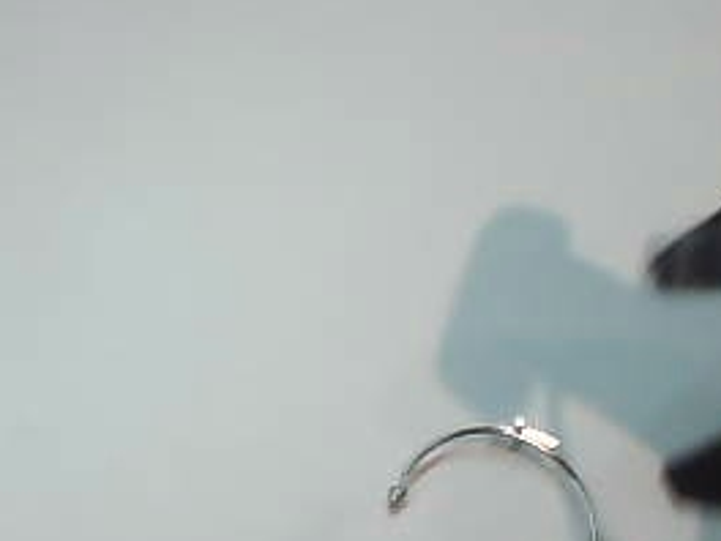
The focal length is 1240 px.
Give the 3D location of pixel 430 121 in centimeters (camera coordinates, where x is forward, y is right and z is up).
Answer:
(40.5, 2.3, 4.8)

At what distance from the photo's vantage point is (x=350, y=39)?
0.420 metres

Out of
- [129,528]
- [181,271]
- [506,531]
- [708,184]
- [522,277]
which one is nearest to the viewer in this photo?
[129,528]

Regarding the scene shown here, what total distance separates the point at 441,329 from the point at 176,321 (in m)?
0.074

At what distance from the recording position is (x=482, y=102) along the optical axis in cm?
41.8

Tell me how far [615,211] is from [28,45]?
0.616 ft

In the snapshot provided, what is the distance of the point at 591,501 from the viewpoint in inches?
12.95

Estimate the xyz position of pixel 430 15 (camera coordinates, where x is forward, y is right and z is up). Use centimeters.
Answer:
(43.8, 2.5, 9.0)

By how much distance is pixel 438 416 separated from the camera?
33.3 centimetres

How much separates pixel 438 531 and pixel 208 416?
0.213 ft

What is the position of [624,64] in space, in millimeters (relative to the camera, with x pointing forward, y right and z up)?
(452, 97, 76)

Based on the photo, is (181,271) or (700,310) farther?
(700,310)

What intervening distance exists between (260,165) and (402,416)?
9.2 cm

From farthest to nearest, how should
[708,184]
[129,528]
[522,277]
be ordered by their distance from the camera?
[708,184], [522,277], [129,528]

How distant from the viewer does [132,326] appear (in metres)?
0.328

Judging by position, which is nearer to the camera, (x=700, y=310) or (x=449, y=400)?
(x=449, y=400)

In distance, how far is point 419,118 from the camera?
404 millimetres

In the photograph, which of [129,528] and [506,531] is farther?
[506,531]

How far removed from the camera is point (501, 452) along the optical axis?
1.087ft

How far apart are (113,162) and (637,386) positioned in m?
0.164

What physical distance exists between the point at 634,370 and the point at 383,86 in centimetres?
12.6

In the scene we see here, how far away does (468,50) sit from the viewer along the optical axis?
1.418 feet

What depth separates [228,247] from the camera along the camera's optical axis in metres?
0.351
